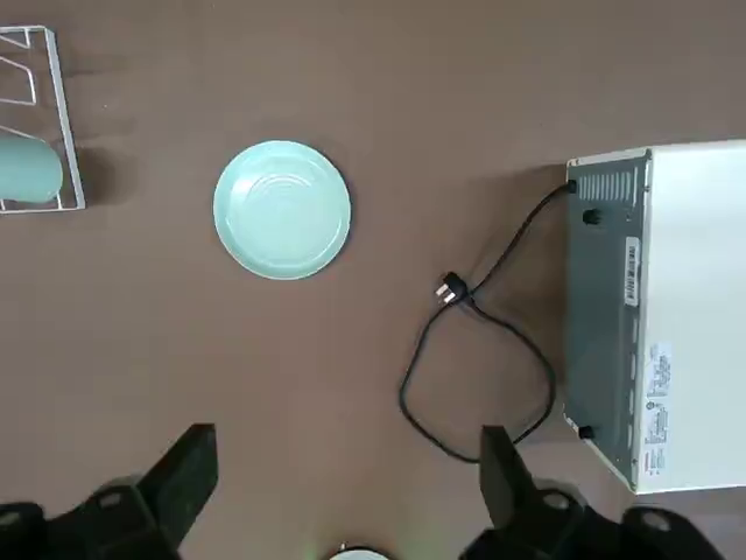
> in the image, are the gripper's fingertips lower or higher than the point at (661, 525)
Higher.
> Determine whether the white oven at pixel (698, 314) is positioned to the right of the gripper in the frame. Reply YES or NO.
YES.
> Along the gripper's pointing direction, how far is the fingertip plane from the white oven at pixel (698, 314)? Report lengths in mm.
289 millimeters.
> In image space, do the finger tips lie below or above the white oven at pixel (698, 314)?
Below.
